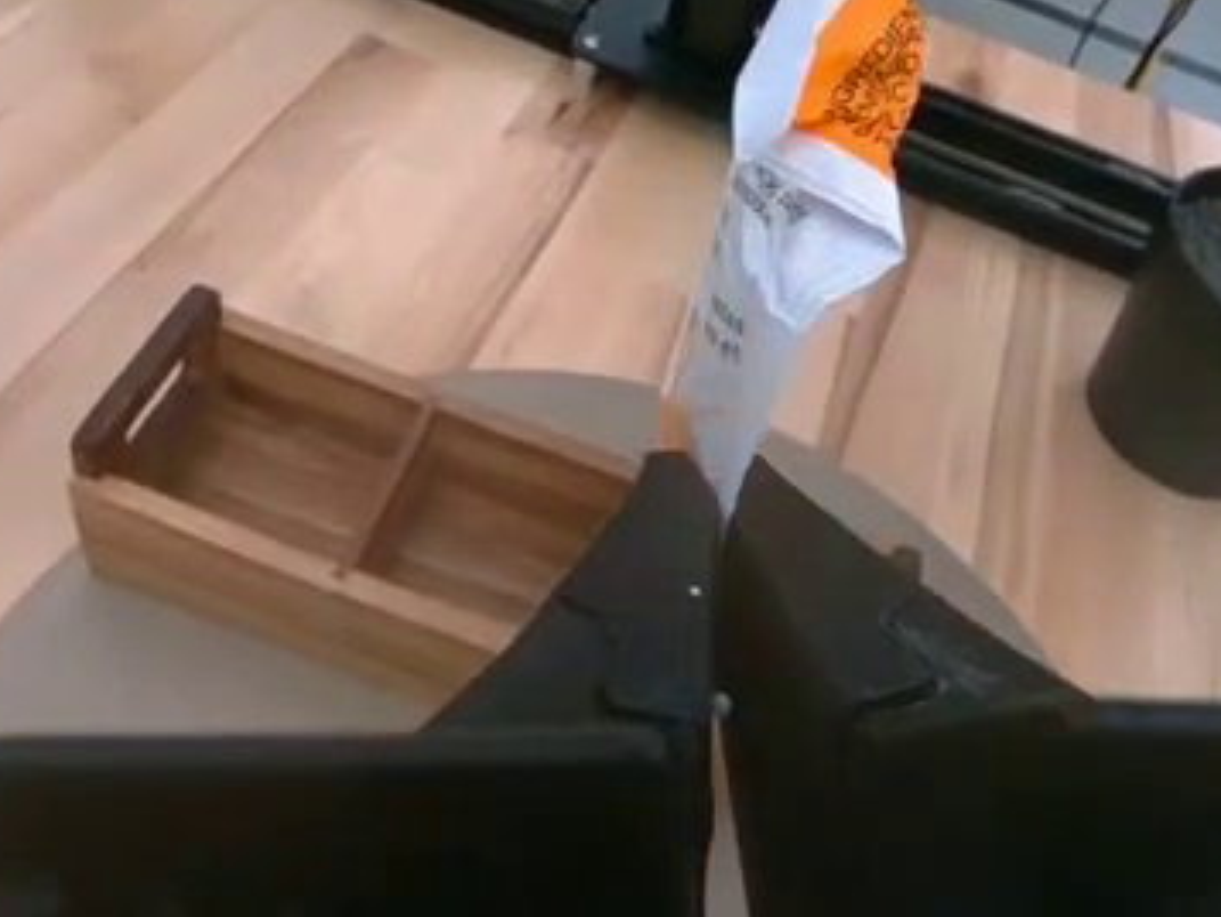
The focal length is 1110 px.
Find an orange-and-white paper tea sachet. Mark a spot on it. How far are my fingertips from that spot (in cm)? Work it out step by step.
Where the fingertips would meet: pixel (703, 504), depth ~ 10.9 cm
Orange-and-white paper tea sachet: pixel (805, 241), depth ~ 9.4 cm
Ahead = object depth - fingertip depth = 9.4 - 10.9 = -1.5 cm
Right of the fingertips ~ 0.7 cm
Down from the fingertips ~ -2.5 cm
Total distance = sqrt(ahead**2 + right**2 + down**2) = sqrt((-1.5)**2 + 0.7**2 + (-2.5)**2) = 3.0 cm
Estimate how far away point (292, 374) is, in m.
0.37
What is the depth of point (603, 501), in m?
0.36
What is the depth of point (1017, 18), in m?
2.51
